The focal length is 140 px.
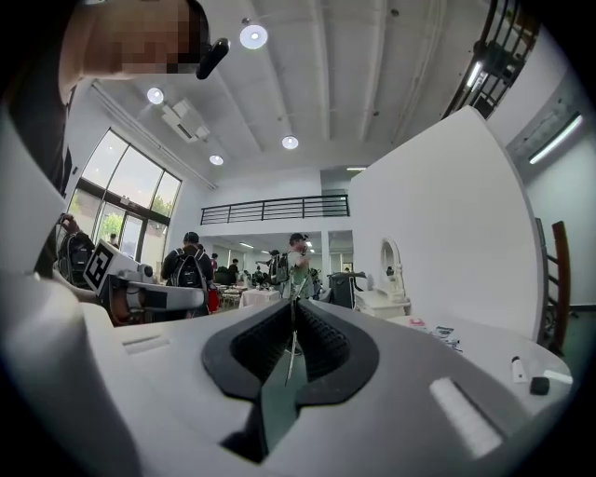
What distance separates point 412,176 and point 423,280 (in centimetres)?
107.1

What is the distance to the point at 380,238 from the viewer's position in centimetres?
216.3

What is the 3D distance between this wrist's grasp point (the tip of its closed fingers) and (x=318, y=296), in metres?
3.021

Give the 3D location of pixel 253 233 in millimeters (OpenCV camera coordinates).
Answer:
(-1541, -8, 4919)

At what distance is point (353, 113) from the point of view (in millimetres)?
3878

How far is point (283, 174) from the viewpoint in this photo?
5.400 meters

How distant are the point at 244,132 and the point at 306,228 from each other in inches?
168.61

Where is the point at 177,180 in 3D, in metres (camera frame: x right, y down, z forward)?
(-4.901, -2.192, 4.550)

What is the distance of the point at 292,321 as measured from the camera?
100 mm

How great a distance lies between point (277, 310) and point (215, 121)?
20.143 ft

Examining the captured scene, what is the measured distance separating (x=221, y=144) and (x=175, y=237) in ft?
13.409

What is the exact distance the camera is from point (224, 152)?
5.156 m

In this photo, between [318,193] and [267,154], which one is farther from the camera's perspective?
[267,154]

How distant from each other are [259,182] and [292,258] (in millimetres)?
4676

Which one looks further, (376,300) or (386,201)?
(386,201)

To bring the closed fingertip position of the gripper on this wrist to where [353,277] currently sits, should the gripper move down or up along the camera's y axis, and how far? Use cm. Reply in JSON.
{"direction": "down", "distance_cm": 75.7}

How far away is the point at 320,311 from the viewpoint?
87mm

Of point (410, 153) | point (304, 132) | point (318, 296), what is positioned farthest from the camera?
point (304, 132)

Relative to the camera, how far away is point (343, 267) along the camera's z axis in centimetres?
894.1

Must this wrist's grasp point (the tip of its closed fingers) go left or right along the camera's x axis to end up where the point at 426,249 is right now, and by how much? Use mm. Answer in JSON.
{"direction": "right", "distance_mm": 1226}

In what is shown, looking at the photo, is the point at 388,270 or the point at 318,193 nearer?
the point at 388,270

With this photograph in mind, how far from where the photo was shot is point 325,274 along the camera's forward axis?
13.248 ft

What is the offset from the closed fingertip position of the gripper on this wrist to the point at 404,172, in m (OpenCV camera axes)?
(1.246, -0.751, 1.203)

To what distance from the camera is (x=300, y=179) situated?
5.221 meters

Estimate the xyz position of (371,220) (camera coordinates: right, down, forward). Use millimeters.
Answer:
(1467, -262, 2579)

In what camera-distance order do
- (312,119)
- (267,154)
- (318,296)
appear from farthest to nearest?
(267,154)
(312,119)
(318,296)

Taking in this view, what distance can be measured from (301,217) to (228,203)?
3.221 m
